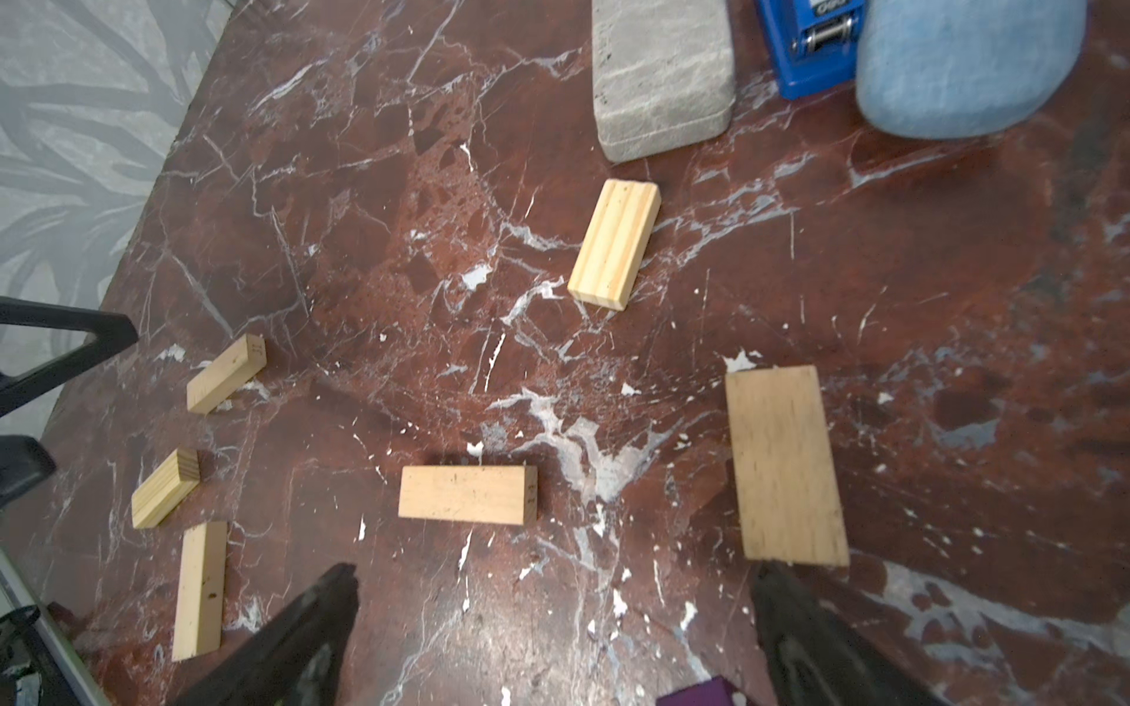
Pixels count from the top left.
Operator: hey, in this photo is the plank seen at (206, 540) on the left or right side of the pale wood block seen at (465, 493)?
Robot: left
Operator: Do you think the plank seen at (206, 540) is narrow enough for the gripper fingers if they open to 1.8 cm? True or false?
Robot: False.
